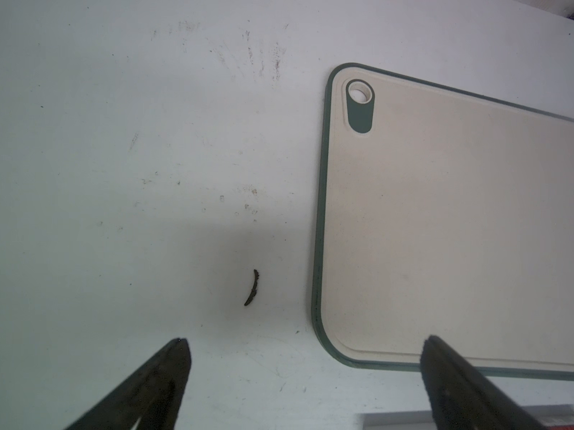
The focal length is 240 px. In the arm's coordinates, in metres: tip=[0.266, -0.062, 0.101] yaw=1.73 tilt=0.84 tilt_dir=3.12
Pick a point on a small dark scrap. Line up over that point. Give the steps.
Small dark scrap: at (254, 291)
Spot straight below the gripper: (283, 329)
Offset right in the image ≈ -0.023 m
Offset up in the image ≈ 0.025 m
Image right, in the arm's axes = (cos(yaw), sin(yaw)) = (cos(1.73), sin(1.73)) = (-0.159, 0.987)
Image up, in the arm's axes = (-sin(yaw), cos(yaw)) = (-0.987, -0.159)
Move = offset right × image right + offset up × image up = -0.023 × (-0.159, 0.987) + 0.025 × (-0.987, -0.159) = (-0.021, -0.027) m
New position = tip + move = (0.266, -0.062) + (-0.021, -0.027) = (0.245, -0.089) m
Distance to move = √((-0.021)² + (-0.027)²) = 0.034 m
Already lined up (within 0.02 m)? 0.034 ≥ 0.02, so no
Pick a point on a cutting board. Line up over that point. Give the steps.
Cutting board: at (486, 238)
Spot straight below the gripper: (283, 329)
Offset right in the image ≈ 0.196 m
Offset up in the image ≈ 0.074 m
Image right, in the arm's axes = (cos(yaw), sin(yaw)) = (cos(1.73), sin(1.73)) = (-0.159, 0.987)
Image up, in the arm's axes = (-sin(yaw), cos(yaw)) = (-0.987, -0.159)
Move = offset right × image right + offset up × image up = 0.196 × (-0.159, 0.987) + 0.074 × (-0.987, -0.159) = (-0.104, 0.182) m
New position = tip + move = (0.266, -0.062) + (-0.104, 0.182) = (0.162, 0.120) m
Distance to move = √((-0.104)² + 0.182²) = 0.210 m
Already lined up (within 0.02 m)? 0.210 ≥ 0.02, so no
